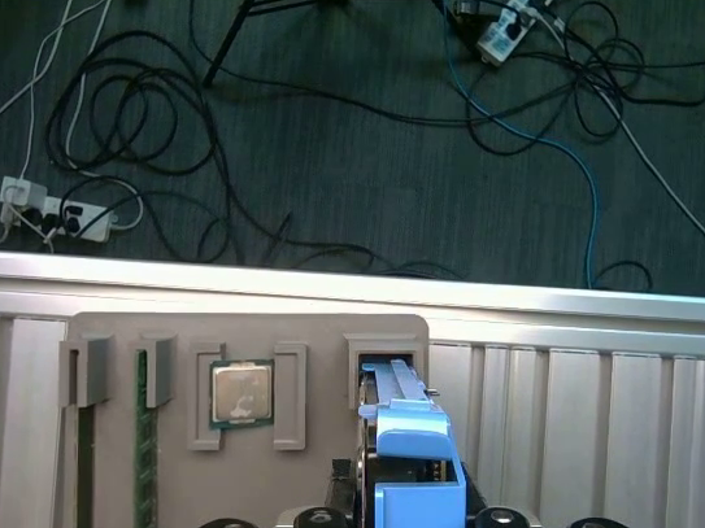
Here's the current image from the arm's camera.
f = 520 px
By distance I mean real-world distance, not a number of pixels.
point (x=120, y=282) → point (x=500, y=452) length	250 millimeters
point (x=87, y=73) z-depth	1190 millimeters
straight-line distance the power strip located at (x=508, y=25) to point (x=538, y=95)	171 millimeters
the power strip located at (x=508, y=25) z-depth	1170 millimeters
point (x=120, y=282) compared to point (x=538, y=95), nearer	point (x=120, y=282)
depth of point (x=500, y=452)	303 millimeters
